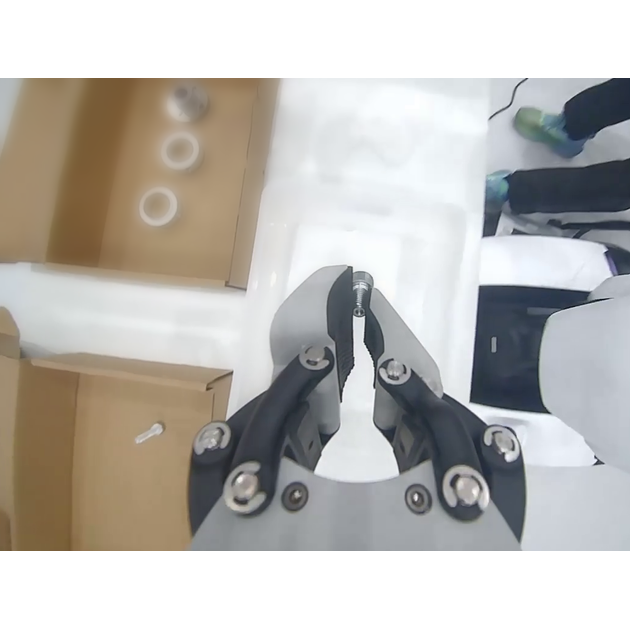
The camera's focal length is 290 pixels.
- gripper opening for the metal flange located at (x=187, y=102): 55 millimetres
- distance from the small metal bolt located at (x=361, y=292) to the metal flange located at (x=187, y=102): 394 millimetres
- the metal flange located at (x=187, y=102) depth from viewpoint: 356 millimetres
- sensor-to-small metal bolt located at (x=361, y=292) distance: 134 millimetres
